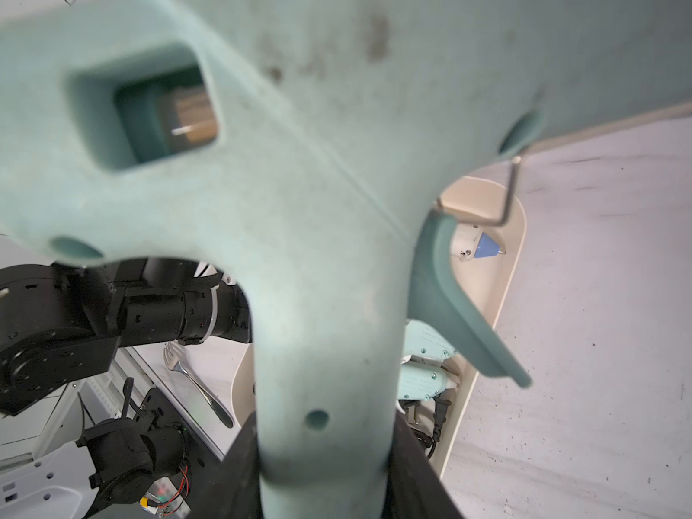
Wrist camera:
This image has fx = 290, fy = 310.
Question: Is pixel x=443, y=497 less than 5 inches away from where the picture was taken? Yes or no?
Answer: yes

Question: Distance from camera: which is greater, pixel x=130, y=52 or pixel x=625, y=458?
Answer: pixel x=625, y=458

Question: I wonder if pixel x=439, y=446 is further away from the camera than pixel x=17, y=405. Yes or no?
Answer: yes

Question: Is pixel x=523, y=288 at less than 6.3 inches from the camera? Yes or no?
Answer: no

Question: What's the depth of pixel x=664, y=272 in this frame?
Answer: 13.3 inches

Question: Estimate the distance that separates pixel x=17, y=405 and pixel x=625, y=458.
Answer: 20.5 inches

